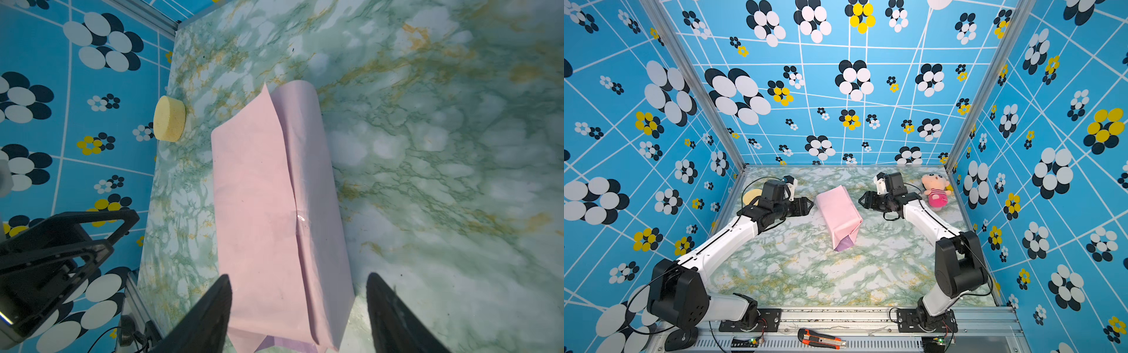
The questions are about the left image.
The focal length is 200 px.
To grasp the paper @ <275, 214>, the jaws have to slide left.
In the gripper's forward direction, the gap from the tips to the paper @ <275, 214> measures 8.1 cm.
